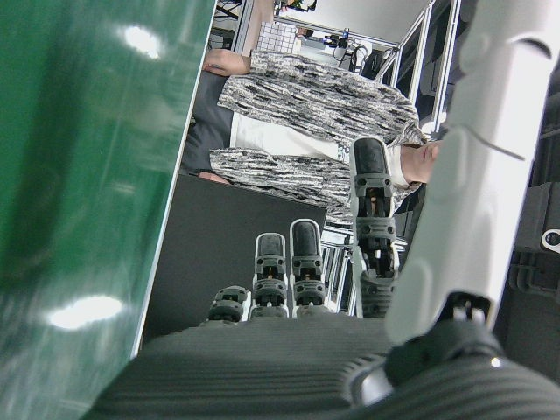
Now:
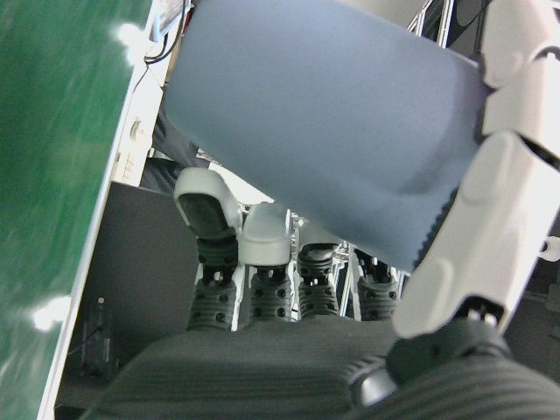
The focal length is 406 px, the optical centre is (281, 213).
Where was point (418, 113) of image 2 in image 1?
out of view
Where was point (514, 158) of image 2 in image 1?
moved
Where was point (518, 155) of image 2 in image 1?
moved
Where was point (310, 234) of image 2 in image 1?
hidden
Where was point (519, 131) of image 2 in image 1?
moved
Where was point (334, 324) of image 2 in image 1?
on the gripper
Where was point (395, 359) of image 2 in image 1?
on the gripper
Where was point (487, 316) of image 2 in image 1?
on the gripper
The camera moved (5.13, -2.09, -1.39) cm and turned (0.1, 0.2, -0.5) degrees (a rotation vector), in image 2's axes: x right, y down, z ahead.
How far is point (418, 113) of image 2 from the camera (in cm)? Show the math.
In image 1: out of view, so can't triangulate
Depth ≈ 9.7 cm
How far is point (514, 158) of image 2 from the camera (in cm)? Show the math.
In image 1: it moved, so can't triangulate
Depth ≈ 6.8 cm
